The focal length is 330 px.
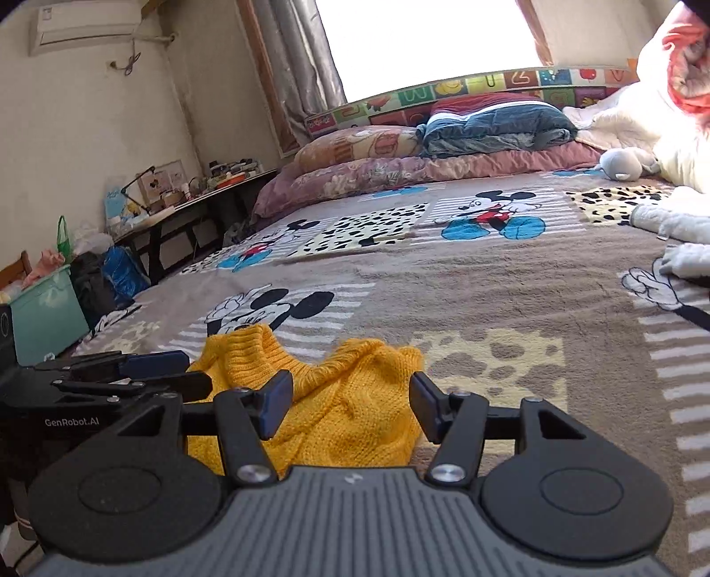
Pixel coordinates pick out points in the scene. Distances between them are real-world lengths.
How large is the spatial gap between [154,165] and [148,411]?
227.5cm

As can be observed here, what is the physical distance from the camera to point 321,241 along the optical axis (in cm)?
74.5

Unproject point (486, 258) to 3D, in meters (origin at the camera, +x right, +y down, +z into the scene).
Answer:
(0.180, -0.055, 0.413)

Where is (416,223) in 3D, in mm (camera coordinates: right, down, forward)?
(134, -158, 664)

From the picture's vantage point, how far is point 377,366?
18.5 centimetres

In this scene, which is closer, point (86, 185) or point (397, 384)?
point (397, 384)

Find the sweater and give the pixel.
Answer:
(342, 400)

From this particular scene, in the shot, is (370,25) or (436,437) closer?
(436,437)

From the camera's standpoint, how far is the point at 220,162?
2032mm

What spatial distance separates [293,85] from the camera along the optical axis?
57.17 inches

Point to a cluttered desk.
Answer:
(191, 195)

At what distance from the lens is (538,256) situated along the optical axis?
37.9cm

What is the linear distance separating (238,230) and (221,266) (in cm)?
111.7

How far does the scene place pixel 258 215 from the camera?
58.21 inches

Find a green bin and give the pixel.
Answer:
(45, 311)

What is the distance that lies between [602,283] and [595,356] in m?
0.120

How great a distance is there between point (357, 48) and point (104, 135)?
61.28 inches

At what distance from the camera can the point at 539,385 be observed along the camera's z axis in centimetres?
21.0

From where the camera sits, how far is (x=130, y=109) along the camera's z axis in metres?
1.534

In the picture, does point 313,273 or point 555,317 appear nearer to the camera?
point 555,317
